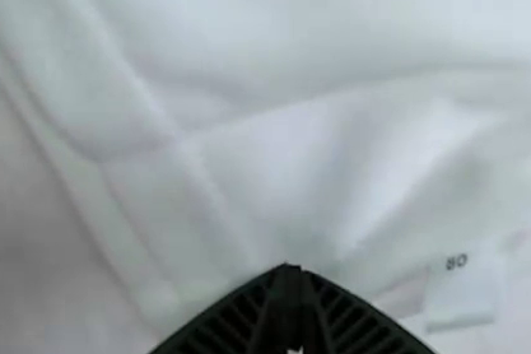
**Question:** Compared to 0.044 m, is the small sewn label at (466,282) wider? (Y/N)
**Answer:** N

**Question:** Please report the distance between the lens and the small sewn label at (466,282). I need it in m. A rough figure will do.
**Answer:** approximately 0.14 m

